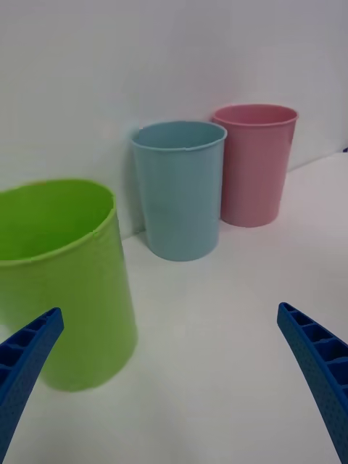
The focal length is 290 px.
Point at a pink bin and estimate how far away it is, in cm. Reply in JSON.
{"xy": [254, 167], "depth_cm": 54.2}
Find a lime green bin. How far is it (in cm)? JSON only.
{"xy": [64, 283], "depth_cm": 25.3}
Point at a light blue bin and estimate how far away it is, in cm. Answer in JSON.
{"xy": [180, 192], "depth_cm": 46.2}
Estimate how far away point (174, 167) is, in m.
0.434
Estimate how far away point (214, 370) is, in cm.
36.4
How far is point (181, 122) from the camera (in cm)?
54.5
